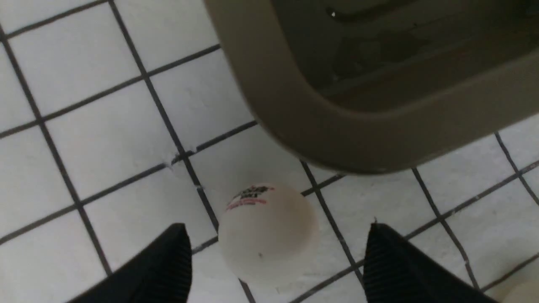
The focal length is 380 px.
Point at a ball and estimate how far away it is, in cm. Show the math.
Position in the image: (268, 223)
Edges: (264, 286), (273, 184)
Size in pixels = √((273 − 264)² + (286 − 184)²) = 102 px
Actual size ≈ 3.8 cm
Distance = focal length × actual size / size in pixels = 380 × 3.8 / 102 = 14.2 cm
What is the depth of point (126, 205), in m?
0.165
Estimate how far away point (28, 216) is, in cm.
15.9
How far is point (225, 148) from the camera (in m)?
0.174
